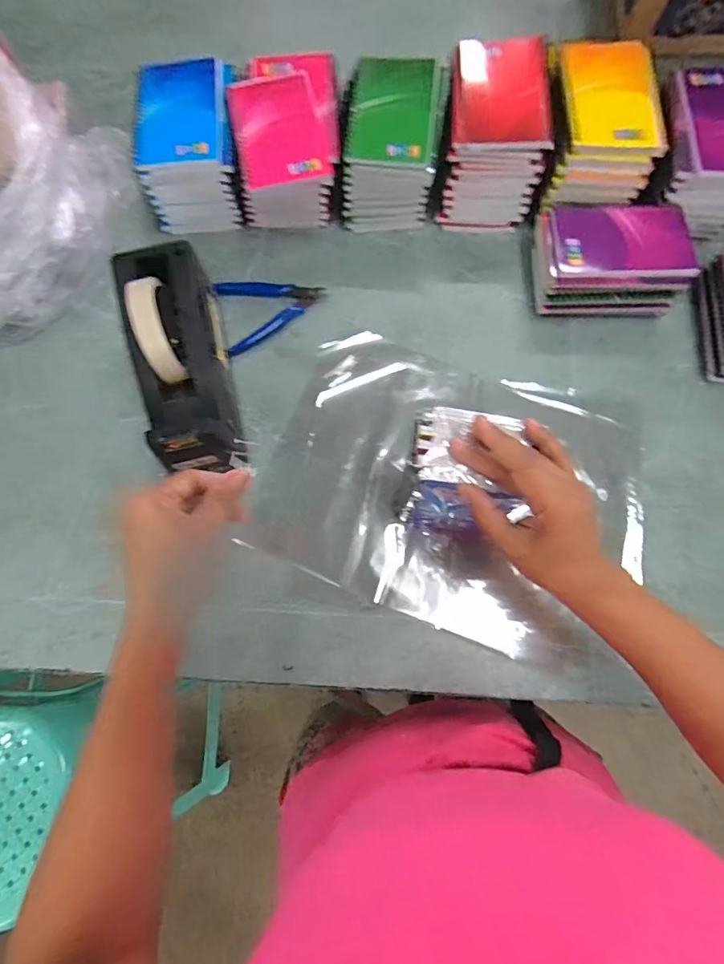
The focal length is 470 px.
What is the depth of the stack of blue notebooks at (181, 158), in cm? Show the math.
Opposite edges: (179, 61), (193, 234)
Actual span ≈ 18.7 cm
Span in the image = √((193 - 179)² + (234 - 61)²) = 174 px
Depth = focal length · actual span / span in the image = 470 · 18.7 / 174 = 50.5 cm
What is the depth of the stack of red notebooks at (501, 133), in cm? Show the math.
Opposite edges: (511, 38), (490, 230)
Actual span ≈ 20.6 cm
Span in the image = √((511 - 490)² + (230 - 38)²) = 193 px
Depth = focal length · actual span / span in the image = 470 · 20.6 / 193 = 50.2 cm
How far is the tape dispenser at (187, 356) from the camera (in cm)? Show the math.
Opposite edges: (158, 244), (207, 471)
Actual span ≈ 21.5 cm
Span in the image = √((207 - 158)² + (471 - 244)²) = 232 px
Depth = focal length · actual span / span in the image = 470 · 21.5 / 232 = 43.6 cm
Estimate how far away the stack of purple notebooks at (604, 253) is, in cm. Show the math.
Opposite edges: (530, 263), (697, 259)
Actual span ≈ 17.1 cm
Span in the image = √((697 - 530)² + (263 - 259)²) = 167 px
Depth = focal length · actual span / span in the image = 470 · 17.1 / 167 = 48.1 cm
